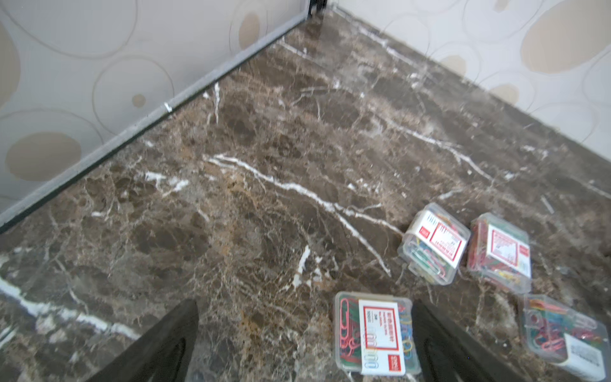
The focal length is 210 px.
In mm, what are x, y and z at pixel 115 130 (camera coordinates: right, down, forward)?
(-247, -74, 281)

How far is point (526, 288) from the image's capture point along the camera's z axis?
21.6 cm

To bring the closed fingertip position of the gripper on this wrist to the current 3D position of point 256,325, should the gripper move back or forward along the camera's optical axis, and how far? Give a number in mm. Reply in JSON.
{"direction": "forward", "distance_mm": 88}

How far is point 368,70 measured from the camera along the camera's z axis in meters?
0.375

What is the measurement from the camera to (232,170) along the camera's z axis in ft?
0.802

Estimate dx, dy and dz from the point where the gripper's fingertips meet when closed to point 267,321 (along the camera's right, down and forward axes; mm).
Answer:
(-31, 56, 91)

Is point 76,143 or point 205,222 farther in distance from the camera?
point 76,143

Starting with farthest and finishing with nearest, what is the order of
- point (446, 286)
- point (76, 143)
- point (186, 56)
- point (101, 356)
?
point (186, 56) → point (76, 143) → point (446, 286) → point (101, 356)

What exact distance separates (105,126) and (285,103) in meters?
0.230

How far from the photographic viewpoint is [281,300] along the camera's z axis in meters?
0.195

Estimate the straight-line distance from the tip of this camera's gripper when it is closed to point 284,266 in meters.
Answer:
0.116

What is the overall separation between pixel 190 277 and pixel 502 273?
1.016ft

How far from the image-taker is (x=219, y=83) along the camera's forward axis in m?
0.300

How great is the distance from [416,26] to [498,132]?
0.845ft

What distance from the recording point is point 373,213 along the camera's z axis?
0.251 metres

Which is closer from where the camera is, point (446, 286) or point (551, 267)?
point (446, 286)

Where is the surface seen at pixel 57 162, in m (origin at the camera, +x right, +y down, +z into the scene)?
(-0.281, -0.030, 0.244)

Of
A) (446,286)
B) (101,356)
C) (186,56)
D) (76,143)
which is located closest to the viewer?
(101,356)

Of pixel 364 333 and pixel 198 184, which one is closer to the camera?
pixel 364 333

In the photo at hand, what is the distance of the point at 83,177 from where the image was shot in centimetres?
21.3

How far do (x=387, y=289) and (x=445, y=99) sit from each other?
0.335m

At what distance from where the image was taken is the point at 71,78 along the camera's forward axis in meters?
0.217

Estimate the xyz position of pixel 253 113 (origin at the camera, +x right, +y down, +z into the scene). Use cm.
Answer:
(-6.7, -9.7, 28.7)

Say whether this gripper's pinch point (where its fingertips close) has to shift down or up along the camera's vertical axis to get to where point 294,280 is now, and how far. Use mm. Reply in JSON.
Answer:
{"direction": "down", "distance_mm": 30}

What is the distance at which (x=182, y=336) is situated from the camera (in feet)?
0.272

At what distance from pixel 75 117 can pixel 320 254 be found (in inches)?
11.99

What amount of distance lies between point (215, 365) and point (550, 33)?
634 mm
